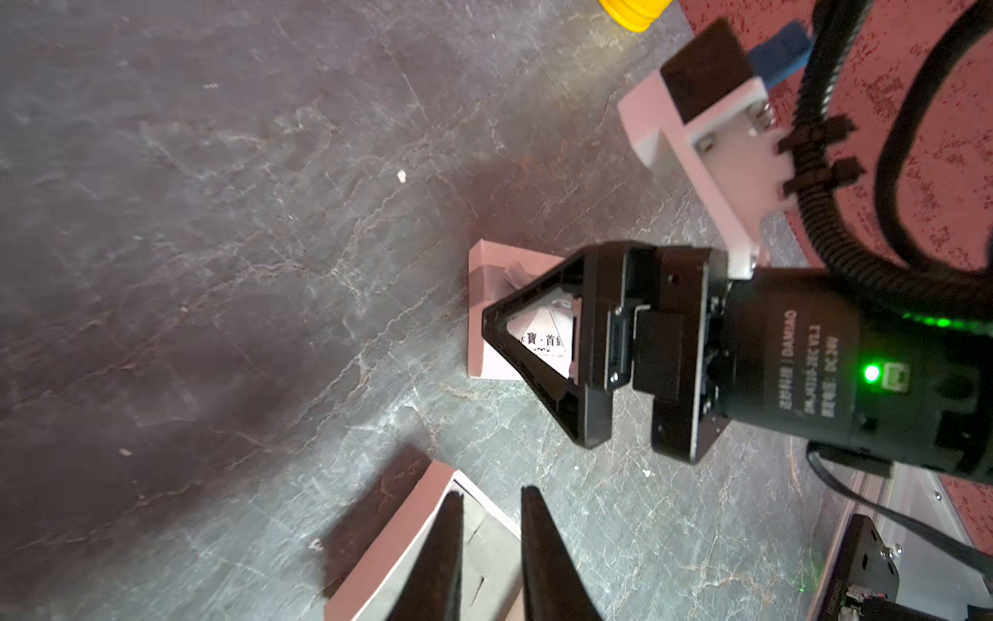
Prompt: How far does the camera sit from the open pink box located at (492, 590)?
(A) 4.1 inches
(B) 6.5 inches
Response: (B)

